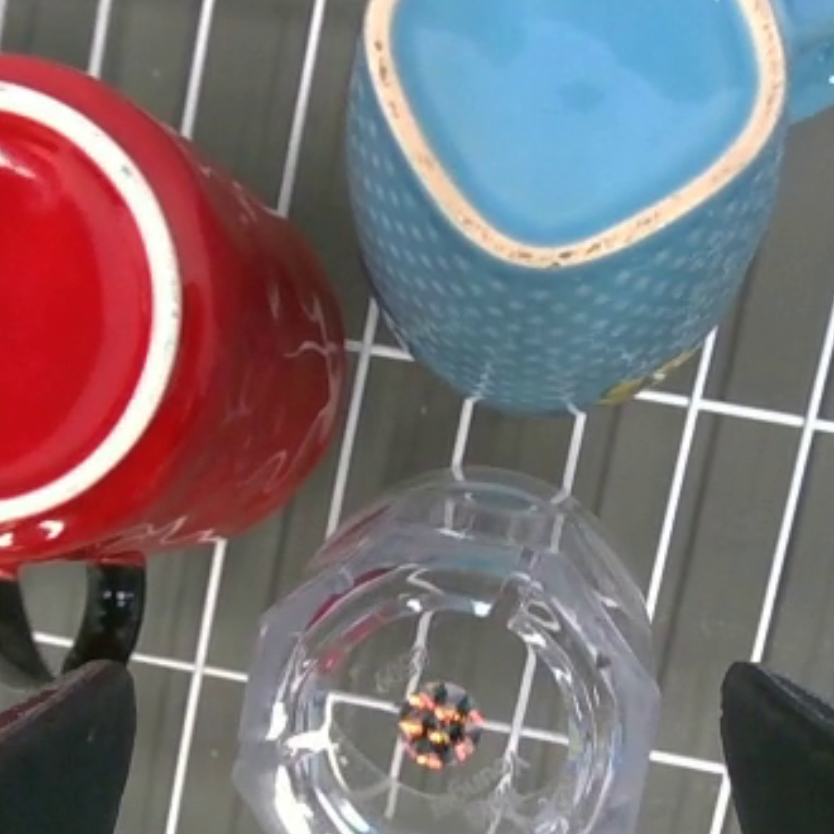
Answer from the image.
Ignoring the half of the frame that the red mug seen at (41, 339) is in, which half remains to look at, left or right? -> Right
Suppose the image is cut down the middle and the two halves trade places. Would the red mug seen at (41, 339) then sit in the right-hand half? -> Yes
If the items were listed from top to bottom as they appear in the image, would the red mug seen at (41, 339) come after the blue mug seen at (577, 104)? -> Yes
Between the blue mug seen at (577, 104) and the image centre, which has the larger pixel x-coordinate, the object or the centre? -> The object
